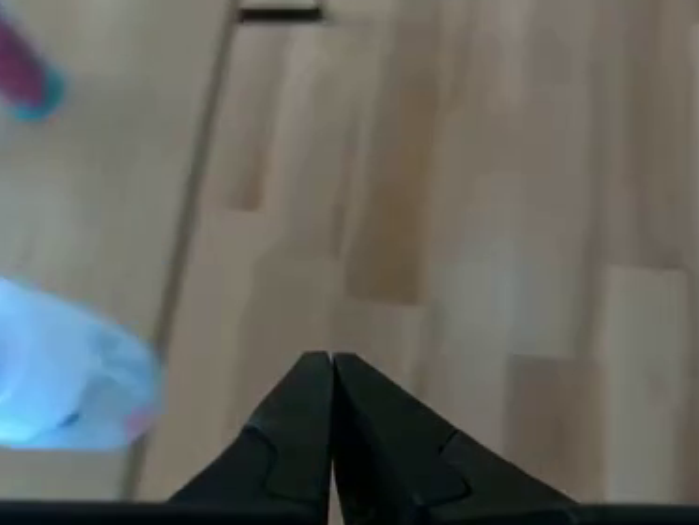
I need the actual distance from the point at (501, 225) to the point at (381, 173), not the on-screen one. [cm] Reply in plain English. The point at (501, 225) and the point at (381, 173) are 6.9 cm apart.
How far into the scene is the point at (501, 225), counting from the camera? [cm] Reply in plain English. Along the camera's viewing axis, the point at (501, 225) is 32.1 cm out.
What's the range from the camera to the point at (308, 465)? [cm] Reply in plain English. Seen from the camera, the point at (308, 465) lies at a depth of 6.5 cm.
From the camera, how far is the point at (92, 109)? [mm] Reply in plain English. Looking through the camera, the point at (92, 109) is about 193 mm away.
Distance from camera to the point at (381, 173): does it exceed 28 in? no
